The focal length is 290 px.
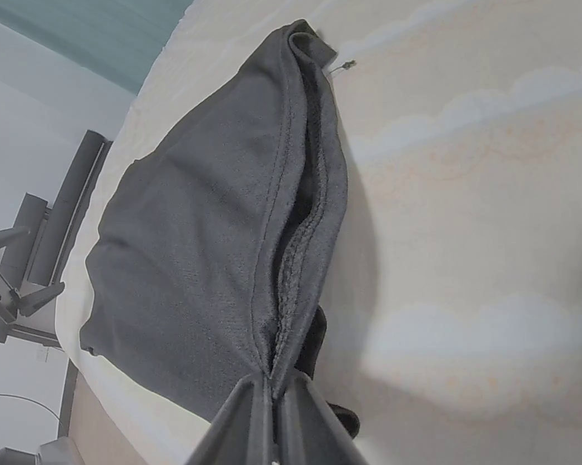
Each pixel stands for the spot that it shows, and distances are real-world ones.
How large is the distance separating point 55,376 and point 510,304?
8.314 ft

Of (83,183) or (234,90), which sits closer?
(234,90)

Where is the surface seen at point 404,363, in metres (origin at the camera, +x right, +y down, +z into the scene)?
(0.034, 0.039, 0.080)

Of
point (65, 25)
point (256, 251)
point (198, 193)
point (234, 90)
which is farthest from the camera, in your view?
point (65, 25)

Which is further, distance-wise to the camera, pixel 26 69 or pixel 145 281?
pixel 26 69

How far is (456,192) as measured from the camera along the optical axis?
0.288 ft

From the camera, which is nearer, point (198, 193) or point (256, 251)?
point (256, 251)

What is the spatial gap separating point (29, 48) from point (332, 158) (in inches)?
104.55

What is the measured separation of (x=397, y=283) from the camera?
9.2 cm

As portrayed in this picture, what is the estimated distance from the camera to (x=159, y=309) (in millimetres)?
167

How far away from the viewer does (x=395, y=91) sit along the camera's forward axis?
0.388 feet

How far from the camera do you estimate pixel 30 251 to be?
143.5 centimetres

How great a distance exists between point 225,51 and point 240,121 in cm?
20.2

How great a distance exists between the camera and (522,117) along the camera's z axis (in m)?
0.079

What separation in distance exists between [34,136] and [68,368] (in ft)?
5.656

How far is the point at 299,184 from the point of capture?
12.2cm

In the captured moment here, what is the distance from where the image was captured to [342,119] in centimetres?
13.4

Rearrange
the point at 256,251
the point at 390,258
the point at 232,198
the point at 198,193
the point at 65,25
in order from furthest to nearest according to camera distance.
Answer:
the point at 65,25, the point at 198,193, the point at 232,198, the point at 256,251, the point at 390,258

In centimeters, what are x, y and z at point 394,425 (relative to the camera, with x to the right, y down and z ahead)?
(3.1, 5.7, 7.4)

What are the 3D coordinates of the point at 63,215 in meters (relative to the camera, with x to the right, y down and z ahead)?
(-1.535, -0.109, 1.599)

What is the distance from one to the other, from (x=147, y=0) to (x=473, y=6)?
79.23 inches

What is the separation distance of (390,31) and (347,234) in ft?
0.376

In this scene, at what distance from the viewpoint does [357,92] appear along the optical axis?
133mm
